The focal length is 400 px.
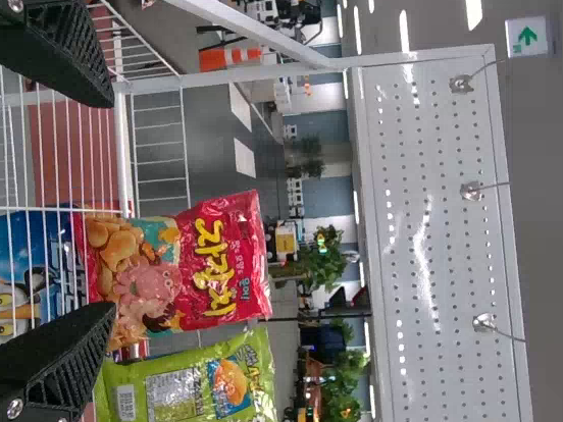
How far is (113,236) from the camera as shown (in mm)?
478

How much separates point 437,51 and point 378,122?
0.132 m

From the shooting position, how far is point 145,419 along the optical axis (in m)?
0.477

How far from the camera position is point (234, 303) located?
20.99 inches

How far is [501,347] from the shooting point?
1.852ft

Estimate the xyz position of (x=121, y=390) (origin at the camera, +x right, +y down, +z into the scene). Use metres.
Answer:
(-0.191, 0.216, 0.478)

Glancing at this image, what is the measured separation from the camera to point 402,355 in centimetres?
56.9

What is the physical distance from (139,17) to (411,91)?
36.87 inches

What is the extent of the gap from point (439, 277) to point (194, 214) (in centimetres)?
33.8

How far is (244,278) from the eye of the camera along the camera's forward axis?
54.0cm

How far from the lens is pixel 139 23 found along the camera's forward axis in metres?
1.147

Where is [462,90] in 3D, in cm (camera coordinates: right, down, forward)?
(24.5, -16.4, 54.3)

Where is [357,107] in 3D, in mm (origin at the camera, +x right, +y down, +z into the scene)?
(103, -141, 546)

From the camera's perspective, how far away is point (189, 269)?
507mm

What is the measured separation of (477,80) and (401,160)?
0.493 feet

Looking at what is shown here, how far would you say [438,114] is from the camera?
543mm

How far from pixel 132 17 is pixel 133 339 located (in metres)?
0.957

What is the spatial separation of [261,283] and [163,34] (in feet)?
3.629
